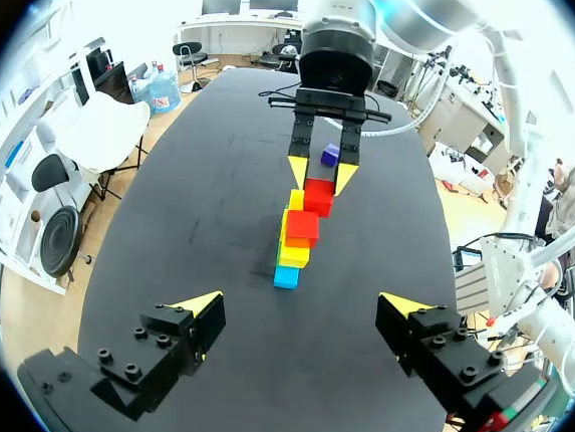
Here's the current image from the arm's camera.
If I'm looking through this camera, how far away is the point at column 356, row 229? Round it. 35 cm
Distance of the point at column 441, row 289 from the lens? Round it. 30 cm
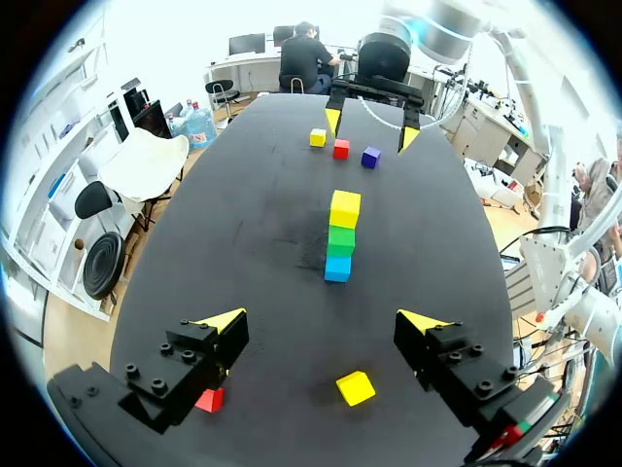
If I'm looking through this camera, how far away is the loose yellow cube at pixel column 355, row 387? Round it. 17 cm
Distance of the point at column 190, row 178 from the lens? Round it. 36 cm
